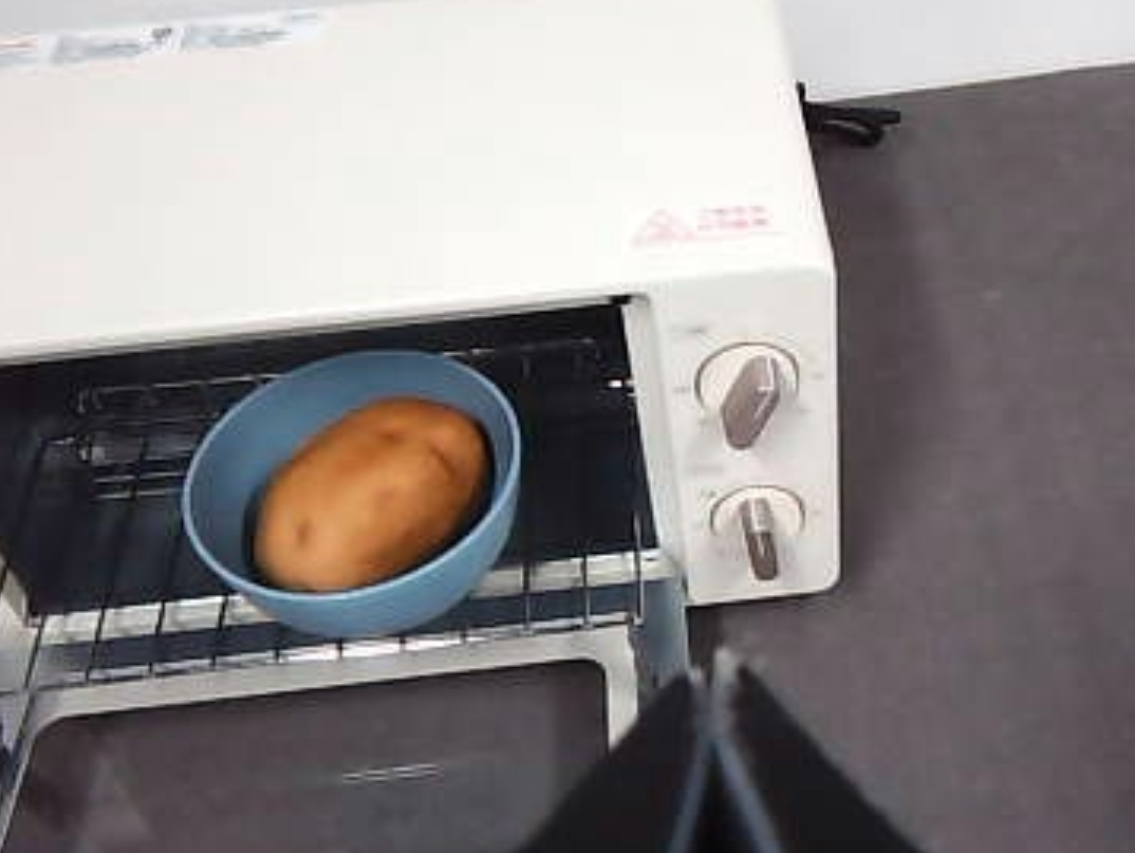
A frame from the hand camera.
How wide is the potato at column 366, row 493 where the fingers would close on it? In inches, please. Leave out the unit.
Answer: 2.3
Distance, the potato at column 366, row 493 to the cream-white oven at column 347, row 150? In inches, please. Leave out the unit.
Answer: 5.2
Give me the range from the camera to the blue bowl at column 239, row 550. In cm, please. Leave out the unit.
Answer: 51.6
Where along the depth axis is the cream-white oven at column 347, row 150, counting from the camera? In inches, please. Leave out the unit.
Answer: 20.9
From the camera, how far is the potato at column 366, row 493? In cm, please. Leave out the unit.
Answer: 49.7
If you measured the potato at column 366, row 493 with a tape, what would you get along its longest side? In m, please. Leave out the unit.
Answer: 0.091
